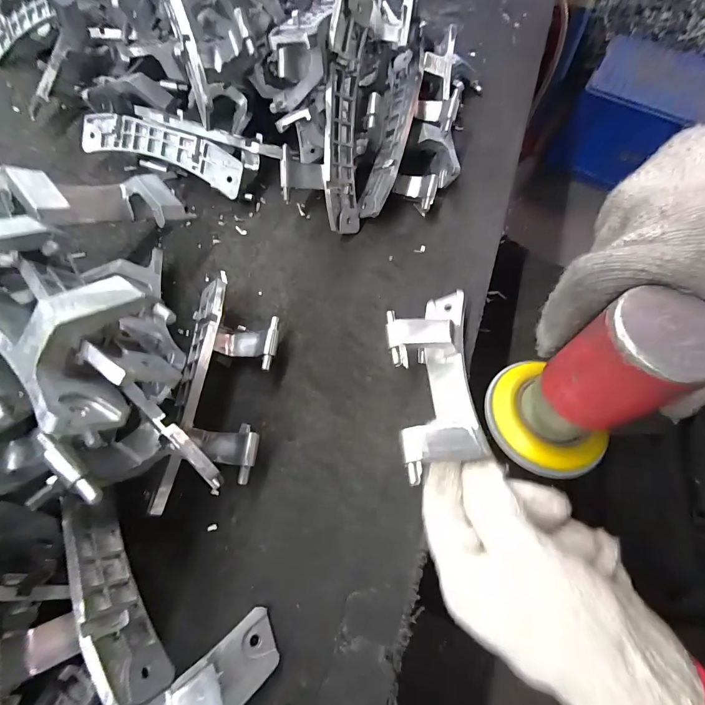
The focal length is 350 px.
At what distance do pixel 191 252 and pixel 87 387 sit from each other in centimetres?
18.5

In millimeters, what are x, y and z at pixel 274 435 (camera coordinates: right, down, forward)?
(-52, 55, 233)

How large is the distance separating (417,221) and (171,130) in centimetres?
22.2

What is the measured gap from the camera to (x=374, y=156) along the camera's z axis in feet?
1.00

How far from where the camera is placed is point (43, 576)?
0.576ft

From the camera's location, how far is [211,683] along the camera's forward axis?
0.505 feet

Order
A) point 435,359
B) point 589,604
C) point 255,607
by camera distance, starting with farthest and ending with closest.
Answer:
point 435,359, point 255,607, point 589,604

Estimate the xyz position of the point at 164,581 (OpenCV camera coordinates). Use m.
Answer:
(-0.109, 0.133, 0.203)

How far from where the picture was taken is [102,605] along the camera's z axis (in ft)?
0.53

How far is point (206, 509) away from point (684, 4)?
2.45m

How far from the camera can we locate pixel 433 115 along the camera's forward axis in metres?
0.31

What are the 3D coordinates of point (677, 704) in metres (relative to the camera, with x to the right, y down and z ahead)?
(0.128, 0.139, 0.138)

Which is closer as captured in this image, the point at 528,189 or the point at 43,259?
the point at 43,259

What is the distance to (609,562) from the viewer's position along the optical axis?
0.581ft

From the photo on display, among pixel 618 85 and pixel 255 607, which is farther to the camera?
pixel 618 85

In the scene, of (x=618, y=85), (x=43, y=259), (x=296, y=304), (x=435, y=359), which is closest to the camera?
(x=43, y=259)

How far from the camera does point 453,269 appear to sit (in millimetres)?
291

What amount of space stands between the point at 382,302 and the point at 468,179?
16.4 cm

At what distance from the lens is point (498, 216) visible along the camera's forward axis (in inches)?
12.70

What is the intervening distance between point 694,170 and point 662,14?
7.144ft

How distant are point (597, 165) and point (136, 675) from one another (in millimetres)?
1840

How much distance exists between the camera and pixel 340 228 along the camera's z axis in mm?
288

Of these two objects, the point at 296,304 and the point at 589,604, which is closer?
the point at 589,604
